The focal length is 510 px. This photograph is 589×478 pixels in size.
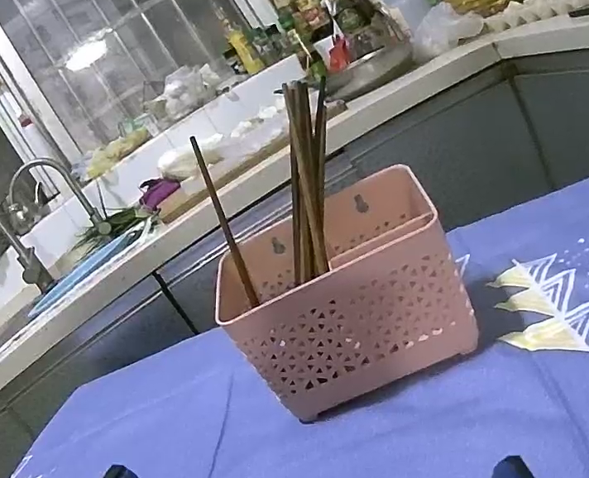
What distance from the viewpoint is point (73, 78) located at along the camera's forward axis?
1.41m

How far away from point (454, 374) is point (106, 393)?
0.52 metres

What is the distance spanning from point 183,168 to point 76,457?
800mm

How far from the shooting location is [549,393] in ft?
0.89

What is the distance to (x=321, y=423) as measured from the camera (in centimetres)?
36.0

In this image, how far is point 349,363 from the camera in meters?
0.35

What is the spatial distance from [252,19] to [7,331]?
3.469 ft

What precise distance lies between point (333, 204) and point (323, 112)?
7.4cm

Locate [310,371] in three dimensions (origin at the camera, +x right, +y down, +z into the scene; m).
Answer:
(0.011, 0.093, 0.350)

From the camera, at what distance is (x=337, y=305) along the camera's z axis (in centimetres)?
32.8

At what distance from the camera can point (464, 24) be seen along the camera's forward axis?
0.99 metres

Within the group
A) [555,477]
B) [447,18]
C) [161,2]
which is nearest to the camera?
[555,477]

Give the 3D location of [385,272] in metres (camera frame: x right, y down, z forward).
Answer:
(0.057, 0.021, 0.319)

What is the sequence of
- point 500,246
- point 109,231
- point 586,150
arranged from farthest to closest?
point 109,231 > point 586,150 > point 500,246

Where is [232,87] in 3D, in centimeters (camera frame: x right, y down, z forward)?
(-16.5, -41.3, 132.6)

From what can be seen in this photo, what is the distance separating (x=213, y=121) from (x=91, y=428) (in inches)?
36.25

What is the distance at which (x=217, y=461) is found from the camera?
382 mm

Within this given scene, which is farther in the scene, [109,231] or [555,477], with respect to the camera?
[109,231]

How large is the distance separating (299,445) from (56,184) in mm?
1234

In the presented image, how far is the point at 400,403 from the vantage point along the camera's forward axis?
335 millimetres

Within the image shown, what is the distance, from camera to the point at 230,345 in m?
0.57

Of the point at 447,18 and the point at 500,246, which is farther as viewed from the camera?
the point at 447,18

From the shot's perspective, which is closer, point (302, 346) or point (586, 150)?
point (302, 346)
